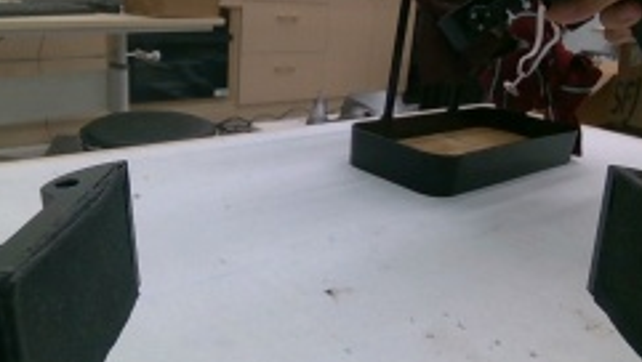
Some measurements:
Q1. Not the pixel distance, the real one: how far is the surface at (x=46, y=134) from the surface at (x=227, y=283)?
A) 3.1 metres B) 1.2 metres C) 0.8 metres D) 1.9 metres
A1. D) 1.9 metres

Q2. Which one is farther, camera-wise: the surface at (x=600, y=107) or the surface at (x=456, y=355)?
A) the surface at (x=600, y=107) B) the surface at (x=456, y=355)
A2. A) the surface at (x=600, y=107)

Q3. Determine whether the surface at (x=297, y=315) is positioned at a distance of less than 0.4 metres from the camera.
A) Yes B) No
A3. A) Yes

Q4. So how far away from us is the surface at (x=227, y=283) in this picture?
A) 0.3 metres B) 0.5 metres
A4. A) 0.3 metres

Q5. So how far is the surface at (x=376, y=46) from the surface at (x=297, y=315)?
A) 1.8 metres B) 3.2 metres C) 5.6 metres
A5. B) 3.2 metres

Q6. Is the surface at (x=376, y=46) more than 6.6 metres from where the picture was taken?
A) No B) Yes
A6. A) No

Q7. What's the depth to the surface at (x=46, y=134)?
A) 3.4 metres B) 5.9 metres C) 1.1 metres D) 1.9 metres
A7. D) 1.9 metres

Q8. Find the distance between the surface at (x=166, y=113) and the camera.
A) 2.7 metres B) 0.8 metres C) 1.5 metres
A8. C) 1.5 metres

